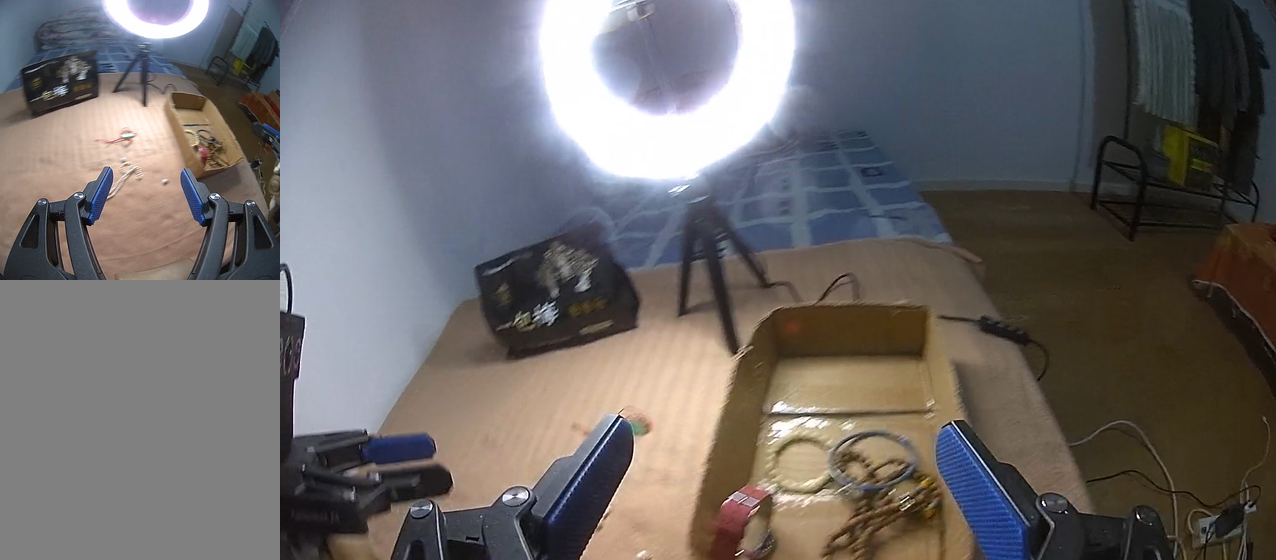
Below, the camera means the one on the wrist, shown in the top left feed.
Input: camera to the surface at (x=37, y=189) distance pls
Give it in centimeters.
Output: around 21 cm
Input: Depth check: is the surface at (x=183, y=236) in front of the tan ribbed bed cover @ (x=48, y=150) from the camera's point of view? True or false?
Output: true
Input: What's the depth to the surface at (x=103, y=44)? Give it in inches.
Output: around 32 in
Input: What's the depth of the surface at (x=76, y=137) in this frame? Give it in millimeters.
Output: around 305 mm
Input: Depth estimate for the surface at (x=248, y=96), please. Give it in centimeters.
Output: around 117 cm
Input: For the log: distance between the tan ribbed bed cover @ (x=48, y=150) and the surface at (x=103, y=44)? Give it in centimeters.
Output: around 94 cm
